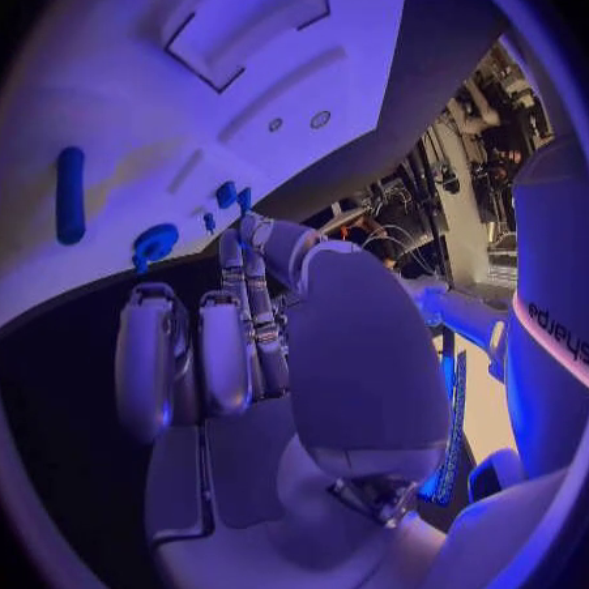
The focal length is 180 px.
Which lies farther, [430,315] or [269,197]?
[430,315]

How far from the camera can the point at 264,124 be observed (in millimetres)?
123

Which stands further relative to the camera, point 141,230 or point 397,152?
point 397,152

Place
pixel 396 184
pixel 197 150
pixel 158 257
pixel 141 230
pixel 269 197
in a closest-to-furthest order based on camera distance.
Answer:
1. pixel 197 150
2. pixel 141 230
3. pixel 158 257
4. pixel 269 197
5. pixel 396 184

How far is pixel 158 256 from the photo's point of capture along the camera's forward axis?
0.199m

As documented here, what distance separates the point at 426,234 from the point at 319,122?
4.510 feet

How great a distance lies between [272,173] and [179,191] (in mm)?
121

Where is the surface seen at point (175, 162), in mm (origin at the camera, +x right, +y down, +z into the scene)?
(-97, -86, 109)

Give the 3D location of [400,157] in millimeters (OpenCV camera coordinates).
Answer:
(308, -320, 399)

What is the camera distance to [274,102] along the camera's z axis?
0.344 feet

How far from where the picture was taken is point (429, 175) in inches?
18.88

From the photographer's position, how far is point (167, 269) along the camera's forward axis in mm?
329

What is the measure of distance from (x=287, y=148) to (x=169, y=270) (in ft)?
1.076

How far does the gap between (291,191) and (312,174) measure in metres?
0.052

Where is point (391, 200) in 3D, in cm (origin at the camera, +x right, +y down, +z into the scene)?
(76.1, -59.3, 119.2)

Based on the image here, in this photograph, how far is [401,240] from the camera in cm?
127.6

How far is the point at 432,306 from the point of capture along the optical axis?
43.0 cm

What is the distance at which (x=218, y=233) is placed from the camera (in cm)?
32.3

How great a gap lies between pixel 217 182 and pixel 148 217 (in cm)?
8.4

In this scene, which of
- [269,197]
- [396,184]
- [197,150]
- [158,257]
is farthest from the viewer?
[396,184]

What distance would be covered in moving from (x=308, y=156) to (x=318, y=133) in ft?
0.152

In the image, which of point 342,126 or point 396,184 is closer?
point 342,126

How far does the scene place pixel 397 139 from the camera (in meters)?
0.272
